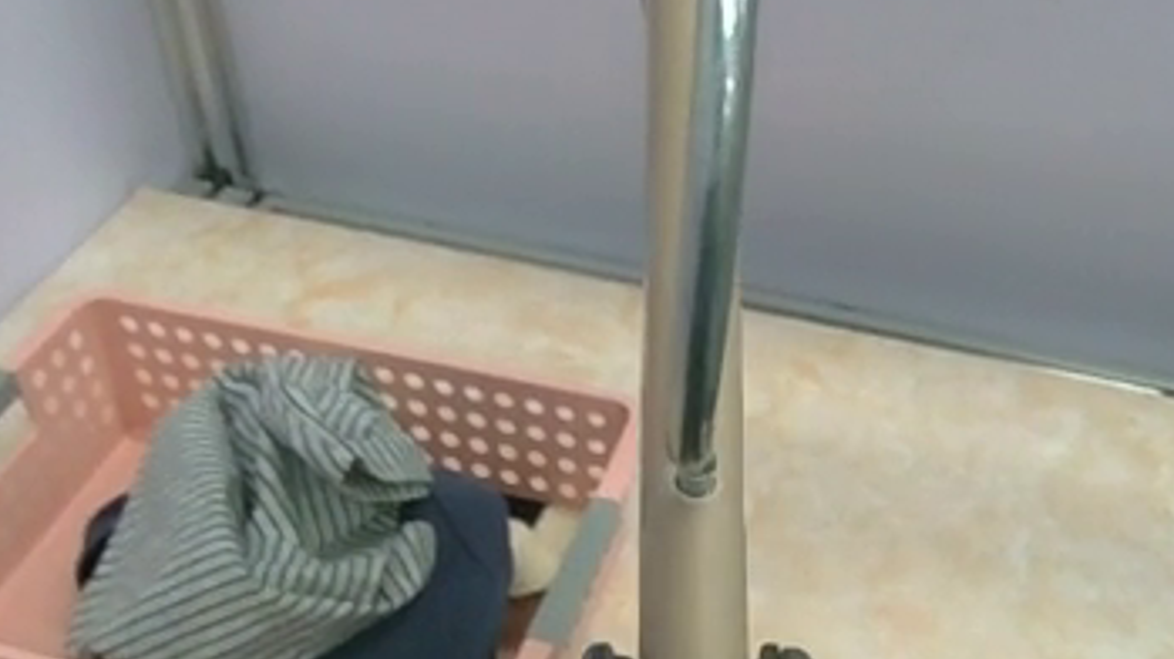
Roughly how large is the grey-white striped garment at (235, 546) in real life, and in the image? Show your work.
Physical size: about 14.9 cm
Opposite edges: (86, 658), (398, 424)
Size in the image = sqrt((398 - 86)^2 + (658 - 424)^2) = 390 px
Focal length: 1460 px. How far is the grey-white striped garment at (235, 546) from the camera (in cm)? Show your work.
Depth = focal length * physical size / size in the image = 1460 * 14.9 / 390 = 55.8 cm
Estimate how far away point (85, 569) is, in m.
0.639
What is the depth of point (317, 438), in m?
0.546
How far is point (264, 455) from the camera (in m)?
0.573
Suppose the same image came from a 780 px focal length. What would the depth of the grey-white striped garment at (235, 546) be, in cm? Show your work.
Depth = focal length * physical size / size in the image = 780 * 14.9 / 390 = 29.8 cm
